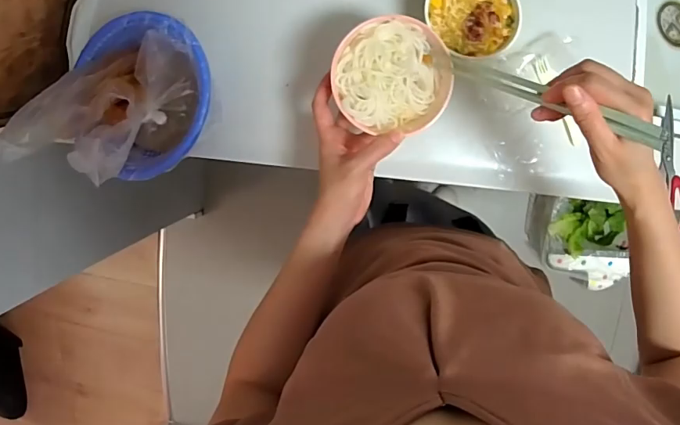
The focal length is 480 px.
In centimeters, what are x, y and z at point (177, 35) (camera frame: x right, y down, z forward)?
(-18.0, -18.6, 47.4)

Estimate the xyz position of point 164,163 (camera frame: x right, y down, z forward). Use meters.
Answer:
(-0.191, -0.049, 0.496)

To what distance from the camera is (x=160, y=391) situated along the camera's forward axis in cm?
142.0

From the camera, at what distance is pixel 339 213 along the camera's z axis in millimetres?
450

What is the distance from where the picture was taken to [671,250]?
0.33 metres

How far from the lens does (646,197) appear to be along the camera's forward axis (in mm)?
319

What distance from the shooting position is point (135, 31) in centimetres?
47.7

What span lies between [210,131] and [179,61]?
0.09m

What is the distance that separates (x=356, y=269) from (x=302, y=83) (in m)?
0.22

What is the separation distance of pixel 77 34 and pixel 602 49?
6.190ft

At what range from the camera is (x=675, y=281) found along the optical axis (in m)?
0.34

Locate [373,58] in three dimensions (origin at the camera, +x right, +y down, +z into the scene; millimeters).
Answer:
(28, -139, 422)

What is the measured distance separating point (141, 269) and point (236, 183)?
0.41 metres

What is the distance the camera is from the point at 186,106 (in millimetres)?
514

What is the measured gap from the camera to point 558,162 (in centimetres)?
55.2

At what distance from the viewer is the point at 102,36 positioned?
1.569 feet
